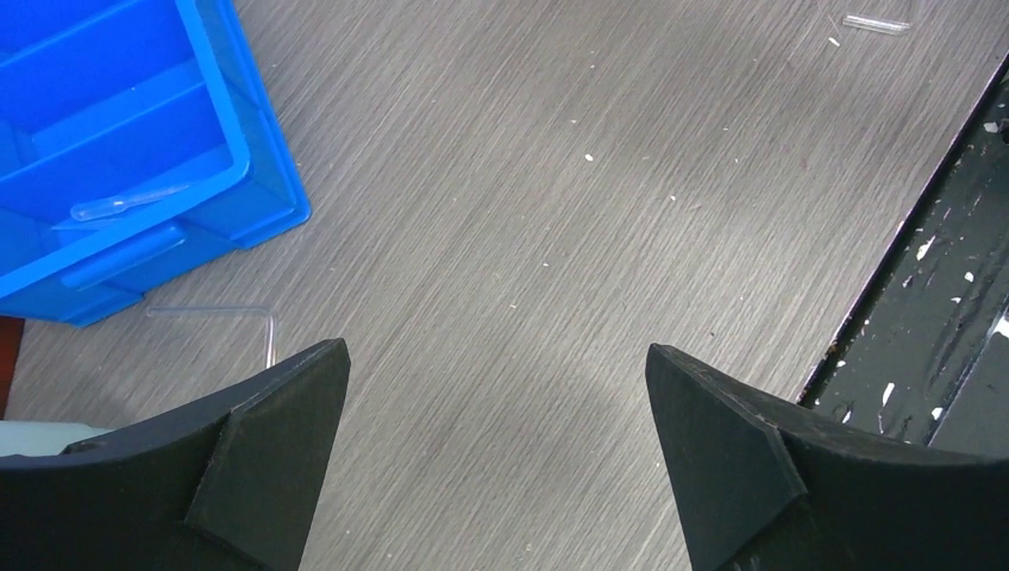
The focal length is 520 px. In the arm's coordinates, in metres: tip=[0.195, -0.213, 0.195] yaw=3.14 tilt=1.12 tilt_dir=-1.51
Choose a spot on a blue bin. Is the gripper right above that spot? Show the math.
Blue bin: pixel (138, 118)
Spot straight below the gripper: (533, 385)
Error right in the picture ≈ -0.245 m
Error up in the picture ≈ 0.167 m
Picture right, in the arm's axes = (cos(yaw), sin(yaw)) = (cos(3.14), sin(3.14)) = (-1.000, 0.002)
Picture up, in the arm's axes = (-sin(yaw), cos(yaw)) = (-0.002, -1.000)
Move = error right * picture right + error up * picture up = -0.245 * (-1.000, 0.002) + 0.167 * (-0.002, -1.000) = (0.245, -0.167) m
Goal = tip + move = (0.195, -0.213) + (0.245, -0.167) = (0.440, -0.380) m
Length of the move = sqrt(0.245^2 + (-0.167)^2) = 0.297 m
Lined up (within 0.02 m)? 0.297 >= 0.02, so no
